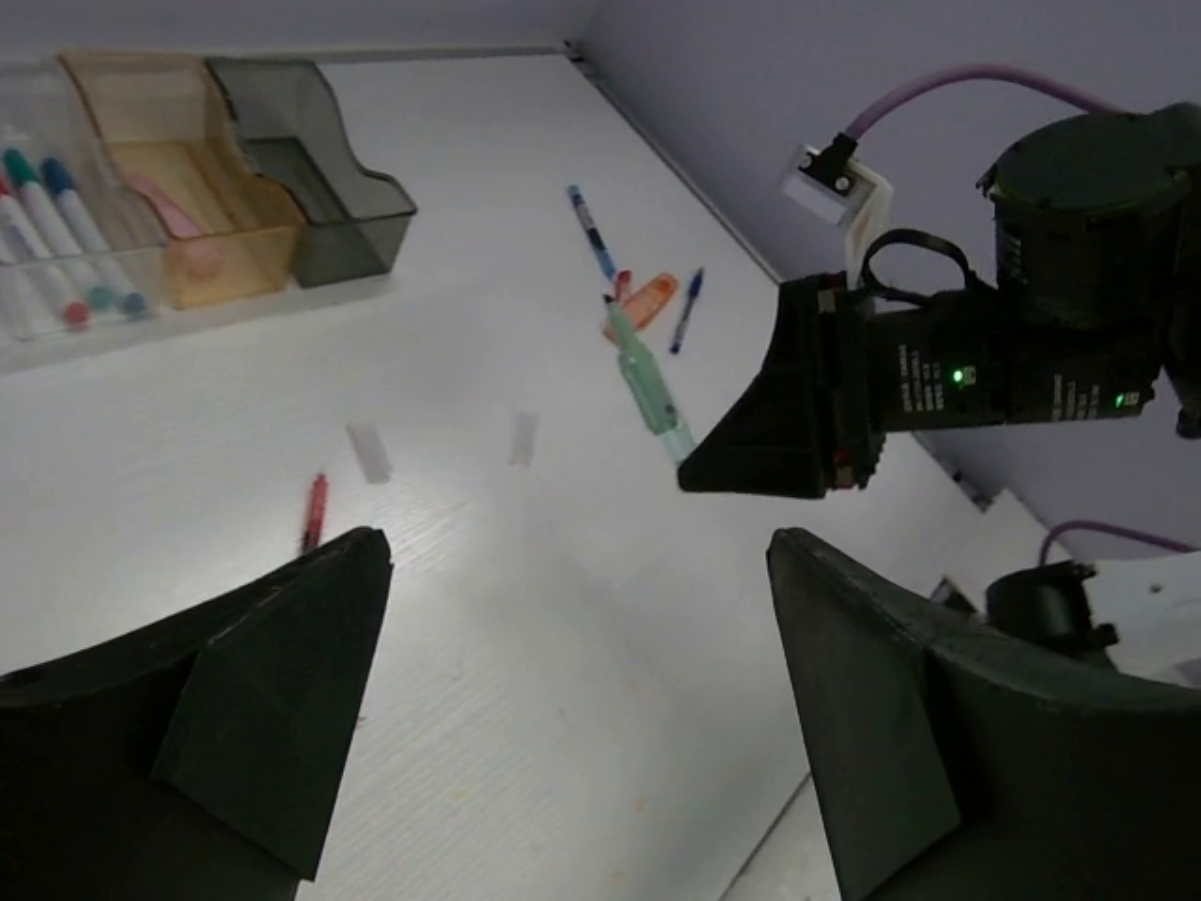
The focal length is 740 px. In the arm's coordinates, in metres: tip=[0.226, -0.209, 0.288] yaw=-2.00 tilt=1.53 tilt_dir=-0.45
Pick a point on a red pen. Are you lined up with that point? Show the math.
Red pen: at (314, 520)
Spot straight below the gripper: (345, 807)
Offset right in the image ≈ -0.048 m
Offset up in the image ≈ 0.146 m
Image right, in the arm's axes = (cos(yaw), sin(yaw)) = (cos(-2.00), sin(-2.00)) = (-0.416, -0.909)
Image up, in the arm's axes = (-sin(yaw), cos(yaw)) = (0.909, -0.416)
Move = offset right × image right + offset up × image up = -0.048 × (-0.416, -0.909) + 0.146 × (0.909, -0.416) = (0.153, -0.017) m
Target = tip + move = (0.226, -0.209) + (0.153, -0.017) = (0.379, -0.226) m
Length of the move = √(0.153² + (-0.017)²) = 0.154 m
Lined up (within 0.02 m)? 0.154 ≥ 0.02, so no
